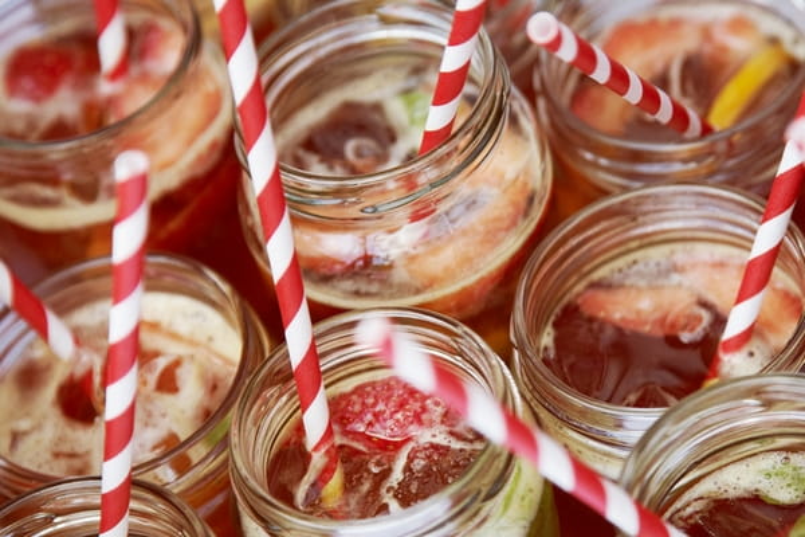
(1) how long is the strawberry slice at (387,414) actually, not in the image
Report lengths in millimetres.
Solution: approximately 29 mm
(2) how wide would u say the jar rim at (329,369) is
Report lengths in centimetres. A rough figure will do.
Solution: approximately 7 cm
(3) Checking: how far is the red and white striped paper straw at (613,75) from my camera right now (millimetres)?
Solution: approximately 486 mm
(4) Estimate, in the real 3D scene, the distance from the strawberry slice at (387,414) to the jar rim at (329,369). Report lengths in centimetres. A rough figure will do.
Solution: approximately 2 cm
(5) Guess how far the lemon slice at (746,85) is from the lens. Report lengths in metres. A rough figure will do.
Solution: approximately 0.57 m
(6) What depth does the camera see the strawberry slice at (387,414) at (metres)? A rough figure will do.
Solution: approximately 0.48 m
